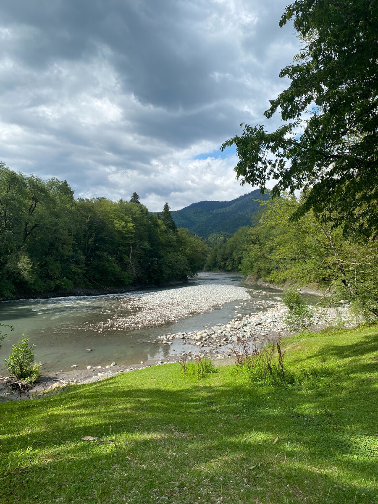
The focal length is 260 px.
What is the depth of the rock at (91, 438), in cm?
476.2
